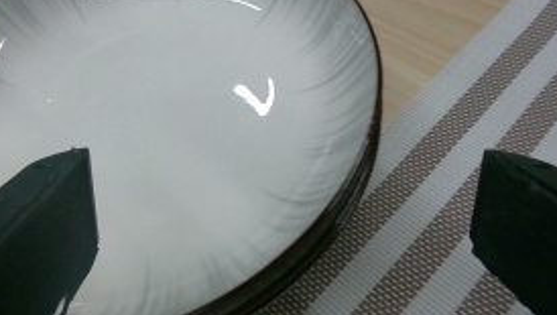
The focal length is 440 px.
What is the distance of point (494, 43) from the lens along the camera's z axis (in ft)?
0.684

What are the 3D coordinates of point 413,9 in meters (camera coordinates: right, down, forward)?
(0.068, -0.076, 0.226)

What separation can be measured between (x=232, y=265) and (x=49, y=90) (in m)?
0.124

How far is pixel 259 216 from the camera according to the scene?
0.151 meters

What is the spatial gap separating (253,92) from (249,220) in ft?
0.189

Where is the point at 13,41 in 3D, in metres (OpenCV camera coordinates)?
(-0.122, -0.053, 0.191)

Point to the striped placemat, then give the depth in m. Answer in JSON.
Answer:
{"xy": [525, 68], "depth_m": 0.199}

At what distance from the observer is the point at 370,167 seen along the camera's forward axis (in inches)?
5.35

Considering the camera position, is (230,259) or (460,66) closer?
(230,259)

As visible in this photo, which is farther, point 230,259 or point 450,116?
point 450,116

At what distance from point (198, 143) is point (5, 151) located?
0.273 feet

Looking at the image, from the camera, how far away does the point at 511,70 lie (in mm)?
199

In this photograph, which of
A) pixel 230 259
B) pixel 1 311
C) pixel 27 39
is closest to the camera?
pixel 1 311

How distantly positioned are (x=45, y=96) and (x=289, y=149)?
11.7cm

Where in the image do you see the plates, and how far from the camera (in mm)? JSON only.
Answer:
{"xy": [120, 116], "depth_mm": 188}

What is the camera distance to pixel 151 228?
0.524 feet

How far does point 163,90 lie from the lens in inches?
7.61

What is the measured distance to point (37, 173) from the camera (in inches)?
2.93

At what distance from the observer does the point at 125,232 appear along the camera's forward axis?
6.30 inches
